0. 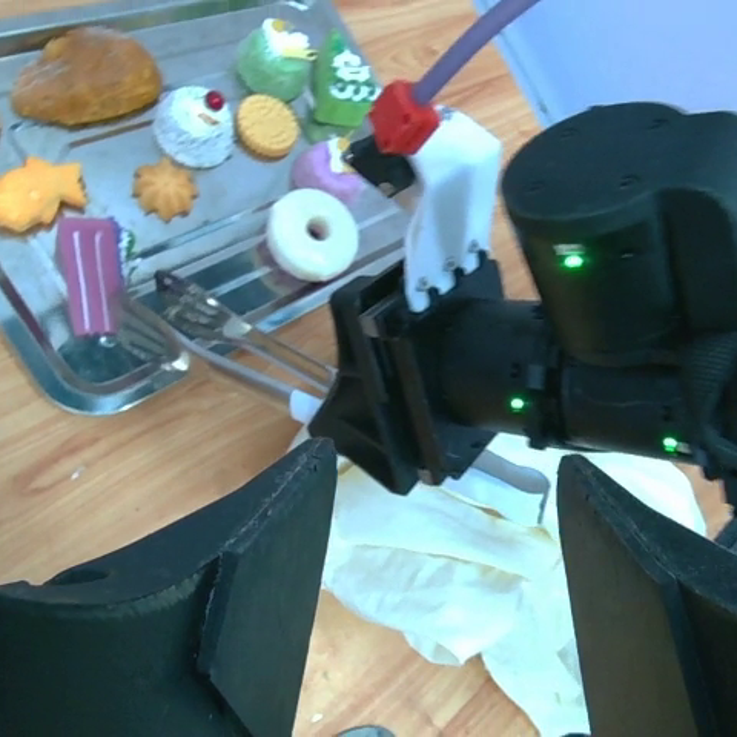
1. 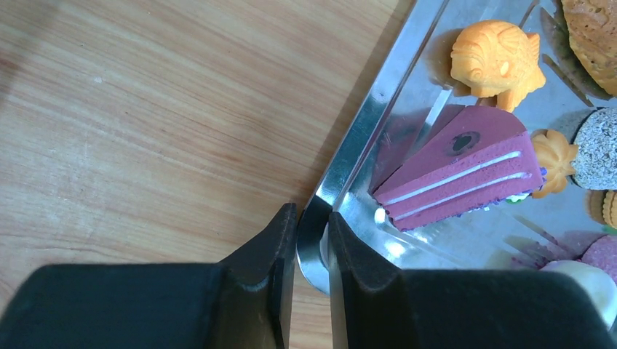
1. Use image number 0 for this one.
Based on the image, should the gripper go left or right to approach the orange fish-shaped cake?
left
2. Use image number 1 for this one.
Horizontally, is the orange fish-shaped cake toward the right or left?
right
